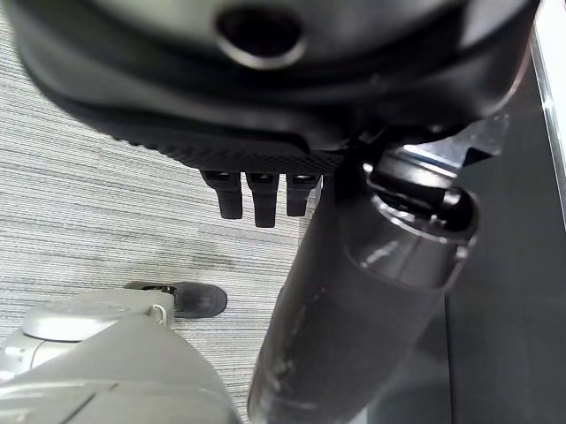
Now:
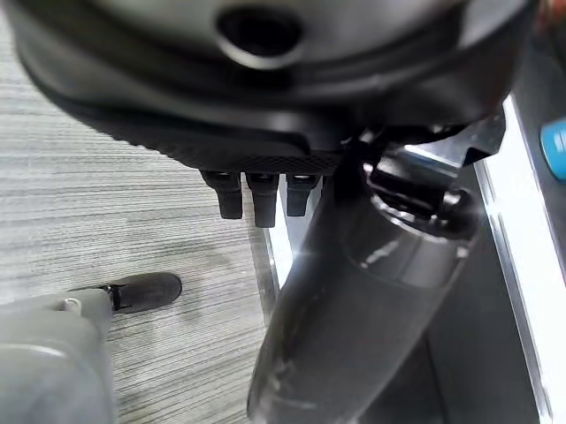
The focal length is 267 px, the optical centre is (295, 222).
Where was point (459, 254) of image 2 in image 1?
on the gripper
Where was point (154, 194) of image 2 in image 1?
hidden
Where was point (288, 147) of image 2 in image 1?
on the gripper
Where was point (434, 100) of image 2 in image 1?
on the gripper
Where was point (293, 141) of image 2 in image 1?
on the gripper
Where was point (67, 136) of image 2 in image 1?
hidden
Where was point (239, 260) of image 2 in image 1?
hidden
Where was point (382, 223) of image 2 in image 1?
on the gripper
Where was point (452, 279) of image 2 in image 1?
on the gripper
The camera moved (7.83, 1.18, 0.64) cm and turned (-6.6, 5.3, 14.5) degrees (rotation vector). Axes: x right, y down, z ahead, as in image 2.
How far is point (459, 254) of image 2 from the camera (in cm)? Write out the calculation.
Match in image 1: it moves with the camera, so can't triangulate
Depth by eye ≈ 6.7 cm
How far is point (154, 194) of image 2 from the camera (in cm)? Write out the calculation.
Match in image 1: hidden, so can't triangulate
Depth by eye ≈ 55.0 cm
